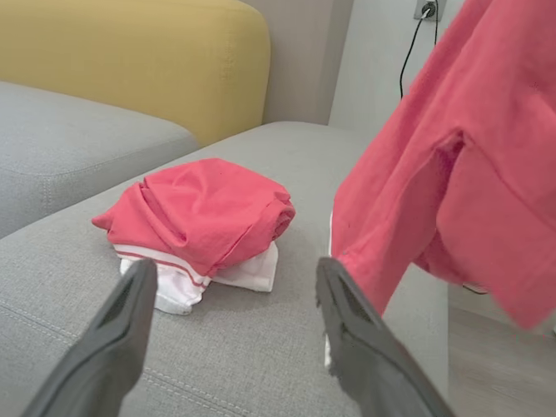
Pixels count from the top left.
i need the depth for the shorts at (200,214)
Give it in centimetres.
39.2

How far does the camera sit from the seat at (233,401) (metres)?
0.339

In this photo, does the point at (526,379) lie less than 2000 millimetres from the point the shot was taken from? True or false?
true

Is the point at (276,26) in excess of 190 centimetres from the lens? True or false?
false

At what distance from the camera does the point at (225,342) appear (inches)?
14.8

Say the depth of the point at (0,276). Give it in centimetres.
41.6

